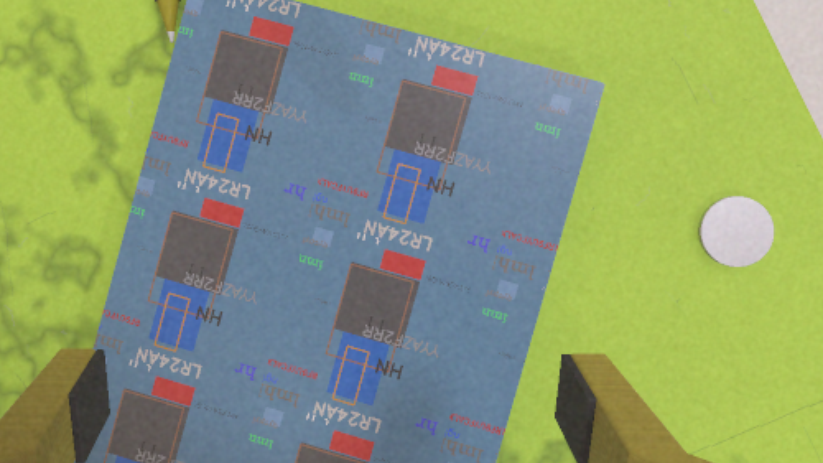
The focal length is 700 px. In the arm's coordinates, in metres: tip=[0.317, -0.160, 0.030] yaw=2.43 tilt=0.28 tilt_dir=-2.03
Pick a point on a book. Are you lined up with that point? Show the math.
Book: pixel (321, 297)
Going straight down, the gripper lands at: (351, 306)
Offset right in the picture ≈ -0.009 m
Offset up in the picture ≈ 0.003 m
Picture right, in the arm's axes = (cos(yaw), sin(yaw)) = (cos(2.43), sin(2.43)) = (-0.757, 0.653)
Picture up, in the arm's axes = (-sin(yaw), cos(yaw)) = (-0.653, -0.757)
Move = offset right × picture right + offset up × picture up = -0.009 × (-0.757, 0.653) + 0.003 × (-0.653, -0.757) = (0.005, -0.008) m
New position = tip + move = (0.317, -0.160) + (0.005, -0.008) = (0.322, -0.168) m
Length of the move = √(0.005² + (-0.008)²) = 0.009 m
Lined up (within 0.02 m)? 0.009 < 0.02, so yes
